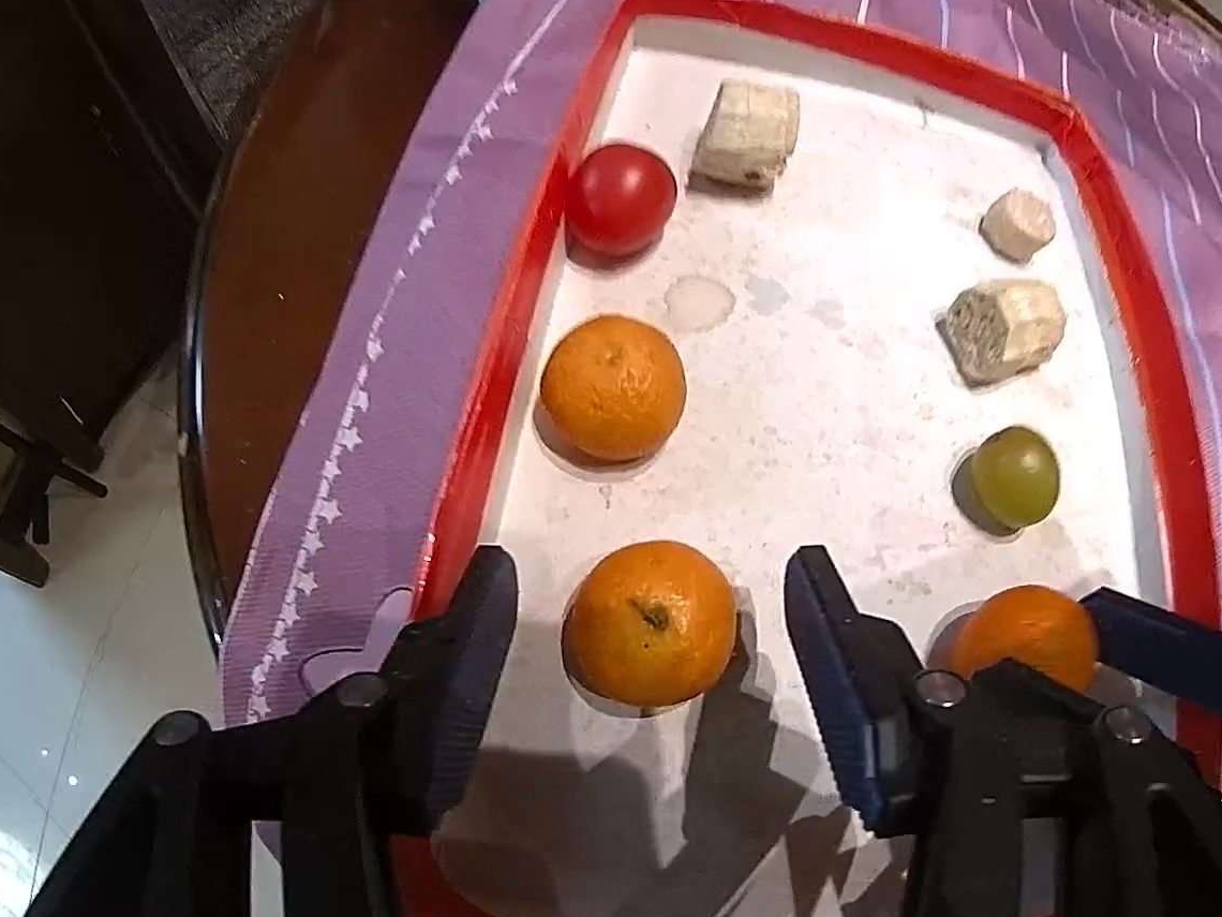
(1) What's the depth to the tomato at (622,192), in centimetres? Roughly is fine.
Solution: roughly 18 centimetres
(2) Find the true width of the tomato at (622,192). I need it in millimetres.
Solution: roughly 29 millimetres
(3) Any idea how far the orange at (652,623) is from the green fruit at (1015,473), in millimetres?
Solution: roughly 101 millimetres
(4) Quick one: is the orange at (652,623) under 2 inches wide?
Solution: yes
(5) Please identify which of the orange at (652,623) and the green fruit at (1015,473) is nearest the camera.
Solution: the orange
